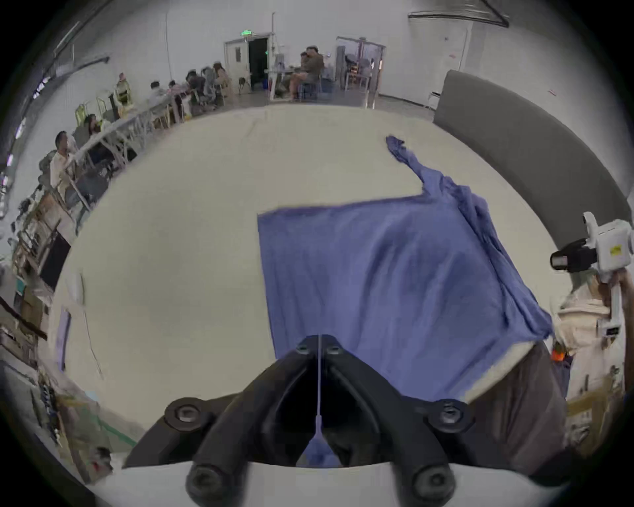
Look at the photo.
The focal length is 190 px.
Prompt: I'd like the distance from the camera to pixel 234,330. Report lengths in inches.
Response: approx. 8.7 inches

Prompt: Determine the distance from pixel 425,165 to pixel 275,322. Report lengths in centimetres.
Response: approx. 64.9 centimetres

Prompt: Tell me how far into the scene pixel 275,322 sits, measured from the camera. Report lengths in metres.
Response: approx. 0.233 metres

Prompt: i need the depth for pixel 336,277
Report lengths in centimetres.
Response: approx. 27.6 centimetres

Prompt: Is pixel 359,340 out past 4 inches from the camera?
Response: yes

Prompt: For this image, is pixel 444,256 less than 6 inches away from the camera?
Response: no

